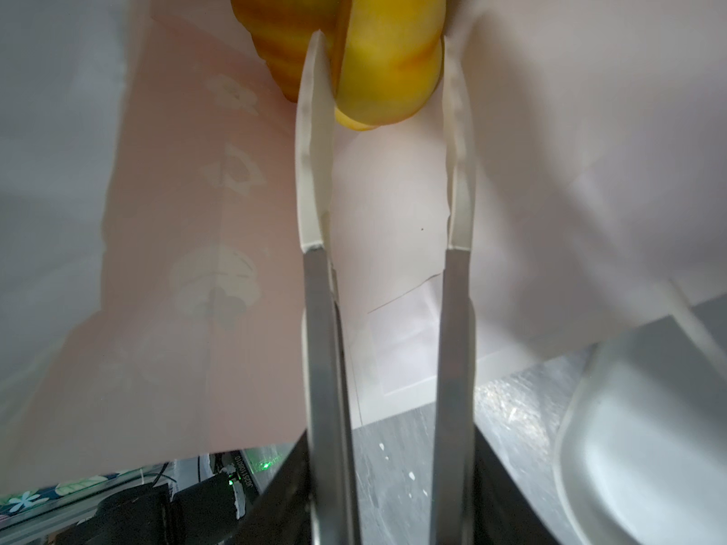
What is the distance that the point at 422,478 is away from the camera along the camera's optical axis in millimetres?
185

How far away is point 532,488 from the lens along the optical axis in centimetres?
13.5

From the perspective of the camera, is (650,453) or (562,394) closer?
(650,453)

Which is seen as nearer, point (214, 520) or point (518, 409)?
point (518, 409)

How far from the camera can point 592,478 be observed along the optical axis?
11.4cm

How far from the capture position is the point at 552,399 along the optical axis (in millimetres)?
127

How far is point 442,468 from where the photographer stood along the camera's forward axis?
6.9 cm

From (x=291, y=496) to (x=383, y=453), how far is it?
0.157m

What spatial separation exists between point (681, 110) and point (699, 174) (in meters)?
0.020

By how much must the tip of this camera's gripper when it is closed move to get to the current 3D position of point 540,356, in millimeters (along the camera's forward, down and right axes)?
(33, -13, 70)

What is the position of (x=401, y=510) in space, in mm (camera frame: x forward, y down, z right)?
(199, 143, 26)

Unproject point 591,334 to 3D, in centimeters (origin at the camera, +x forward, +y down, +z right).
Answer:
(11.2, 2.3, 8.9)

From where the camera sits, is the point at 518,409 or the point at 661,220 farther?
the point at 518,409

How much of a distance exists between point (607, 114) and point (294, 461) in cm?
14.1

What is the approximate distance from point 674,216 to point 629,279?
2.3cm

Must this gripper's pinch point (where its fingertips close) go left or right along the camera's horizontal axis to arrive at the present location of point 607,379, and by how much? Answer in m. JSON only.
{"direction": "right", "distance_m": 0.084}

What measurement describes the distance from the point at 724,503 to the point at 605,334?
0.180ft

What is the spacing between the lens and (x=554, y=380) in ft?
0.412

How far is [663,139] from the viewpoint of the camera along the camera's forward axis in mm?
89

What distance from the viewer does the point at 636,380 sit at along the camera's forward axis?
0.335 feet

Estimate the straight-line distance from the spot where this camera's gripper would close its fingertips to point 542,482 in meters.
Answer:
0.090

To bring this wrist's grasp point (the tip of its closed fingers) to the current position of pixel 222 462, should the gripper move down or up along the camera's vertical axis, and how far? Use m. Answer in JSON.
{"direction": "down", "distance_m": 0.183}

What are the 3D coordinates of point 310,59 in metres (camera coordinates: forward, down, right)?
(0.111, -0.073, -0.018)

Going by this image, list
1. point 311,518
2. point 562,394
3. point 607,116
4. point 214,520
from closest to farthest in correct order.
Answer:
point 311,518, point 607,116, point 562,394, point 214,520

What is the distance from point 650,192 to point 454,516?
0.109m

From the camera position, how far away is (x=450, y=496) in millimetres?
66

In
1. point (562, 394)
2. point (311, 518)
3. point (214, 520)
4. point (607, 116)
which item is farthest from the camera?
point (214, 520)
